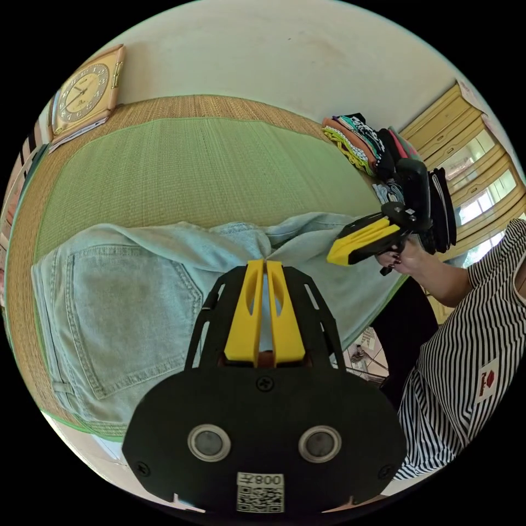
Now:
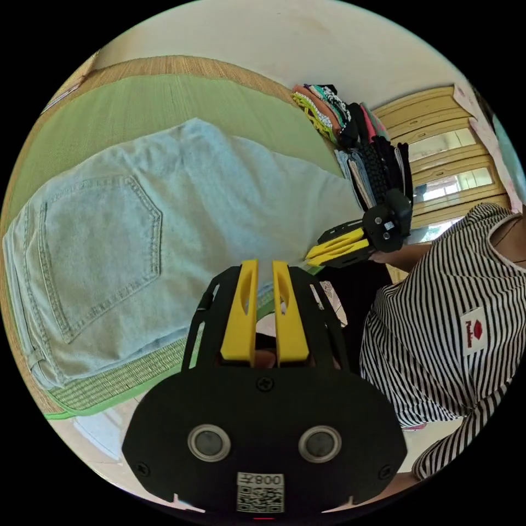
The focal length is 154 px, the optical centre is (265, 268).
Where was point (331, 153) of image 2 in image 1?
[369, 187]
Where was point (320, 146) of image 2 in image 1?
[360, 182]
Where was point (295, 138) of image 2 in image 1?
[335, 179]
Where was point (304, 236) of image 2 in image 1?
[352, 299]
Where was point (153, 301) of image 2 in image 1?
hidden
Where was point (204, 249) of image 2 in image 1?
hidden
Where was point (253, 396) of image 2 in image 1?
on the gripper
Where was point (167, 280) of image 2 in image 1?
hidden
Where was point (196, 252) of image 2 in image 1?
hidden
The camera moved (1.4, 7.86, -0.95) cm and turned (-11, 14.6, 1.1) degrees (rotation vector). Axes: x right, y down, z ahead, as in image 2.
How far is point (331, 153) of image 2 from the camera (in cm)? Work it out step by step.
Match in image 1: (369, 187)
Lens distortion: too large to triangulate
Depth ~ 66.3 cm
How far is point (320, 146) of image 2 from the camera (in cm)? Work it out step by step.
Match in image 1: (360, 182)
Lens distortion: too large to triangulate
Depth ~ 59.7 cm
